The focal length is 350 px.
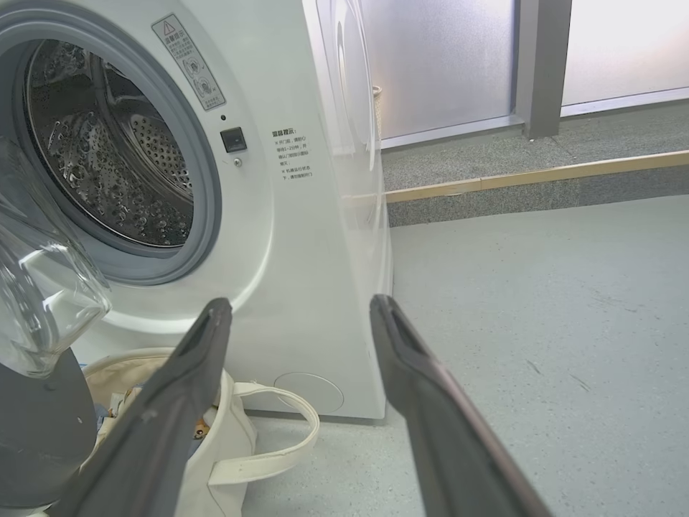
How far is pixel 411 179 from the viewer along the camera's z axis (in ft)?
3.573

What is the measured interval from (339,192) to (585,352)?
556mm

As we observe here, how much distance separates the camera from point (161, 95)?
32.0cm

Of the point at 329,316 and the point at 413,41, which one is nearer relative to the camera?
the point at 329,316

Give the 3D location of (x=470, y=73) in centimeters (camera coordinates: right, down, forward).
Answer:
(40.6, -60.2, 119.7)

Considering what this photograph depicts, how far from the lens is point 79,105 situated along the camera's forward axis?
593 millimetres

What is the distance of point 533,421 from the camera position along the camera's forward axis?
0.561 meters

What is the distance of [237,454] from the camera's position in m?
0.449

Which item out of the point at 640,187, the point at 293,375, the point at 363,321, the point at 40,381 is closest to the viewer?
the point at 40,381

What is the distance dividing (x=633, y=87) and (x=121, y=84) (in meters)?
1.407

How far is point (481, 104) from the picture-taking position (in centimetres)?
124.9

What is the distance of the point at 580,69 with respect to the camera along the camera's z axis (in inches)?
44.06

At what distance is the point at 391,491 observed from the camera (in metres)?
0.505

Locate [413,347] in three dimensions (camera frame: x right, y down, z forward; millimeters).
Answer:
(16, 22, 89)

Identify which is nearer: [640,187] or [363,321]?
[363,321]

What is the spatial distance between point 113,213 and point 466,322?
74.0 centimetres

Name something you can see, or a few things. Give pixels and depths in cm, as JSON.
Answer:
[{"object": "steel drum", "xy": [115, 166], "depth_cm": 67.2}]

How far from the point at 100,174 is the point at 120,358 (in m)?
0.360
